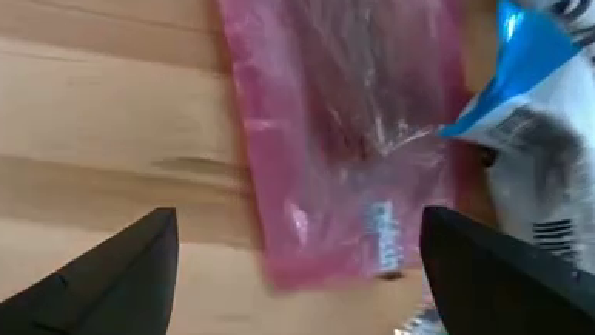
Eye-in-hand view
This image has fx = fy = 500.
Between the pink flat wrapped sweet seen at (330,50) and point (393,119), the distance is 0.9 in.
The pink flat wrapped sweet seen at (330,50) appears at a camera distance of 4.5 in.
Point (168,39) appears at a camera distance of 4.4 in.
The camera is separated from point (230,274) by 5.1 in.
